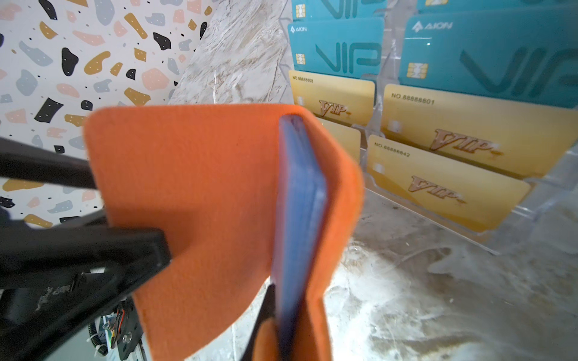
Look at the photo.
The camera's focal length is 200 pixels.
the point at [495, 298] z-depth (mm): 127
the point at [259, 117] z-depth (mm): 86
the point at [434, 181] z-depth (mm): 135
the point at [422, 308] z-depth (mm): 144
